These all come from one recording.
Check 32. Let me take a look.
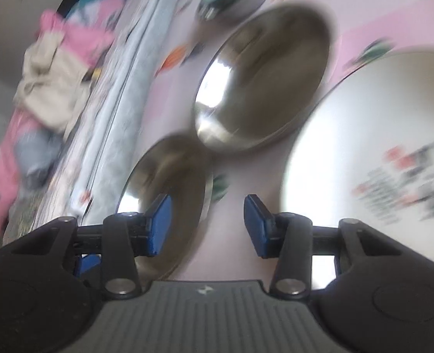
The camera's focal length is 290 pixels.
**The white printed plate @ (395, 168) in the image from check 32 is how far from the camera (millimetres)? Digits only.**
190

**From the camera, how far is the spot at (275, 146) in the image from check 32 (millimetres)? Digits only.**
297

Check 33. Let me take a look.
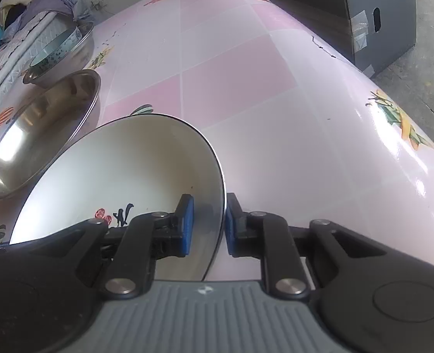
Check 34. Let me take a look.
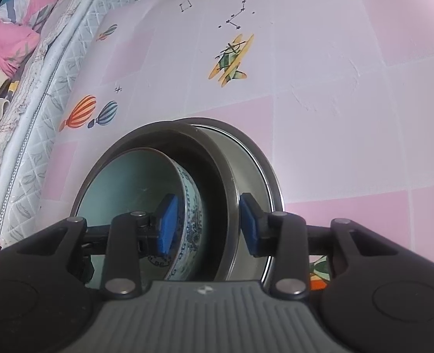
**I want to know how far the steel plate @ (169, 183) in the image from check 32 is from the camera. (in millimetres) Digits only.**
408

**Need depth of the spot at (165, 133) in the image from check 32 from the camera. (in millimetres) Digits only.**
477

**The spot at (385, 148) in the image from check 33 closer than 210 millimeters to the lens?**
Yes.

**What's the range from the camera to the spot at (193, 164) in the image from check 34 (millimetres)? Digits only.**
184

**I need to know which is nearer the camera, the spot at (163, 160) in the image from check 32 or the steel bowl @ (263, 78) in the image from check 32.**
steel bowl @ (263, 78) in the image from check 32

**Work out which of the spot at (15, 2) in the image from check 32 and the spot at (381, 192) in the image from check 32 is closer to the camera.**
spot at (381, 192) in the image from check 32

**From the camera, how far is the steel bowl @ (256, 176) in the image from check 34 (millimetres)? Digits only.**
168

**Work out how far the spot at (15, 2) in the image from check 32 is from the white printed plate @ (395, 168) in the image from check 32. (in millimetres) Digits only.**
3067

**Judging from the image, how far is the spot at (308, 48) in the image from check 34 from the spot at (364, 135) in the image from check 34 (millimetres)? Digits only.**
108

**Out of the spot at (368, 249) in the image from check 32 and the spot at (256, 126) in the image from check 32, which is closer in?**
spot at (368, 249) in the image from check 32

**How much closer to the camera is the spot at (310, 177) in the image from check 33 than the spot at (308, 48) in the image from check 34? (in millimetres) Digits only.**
76

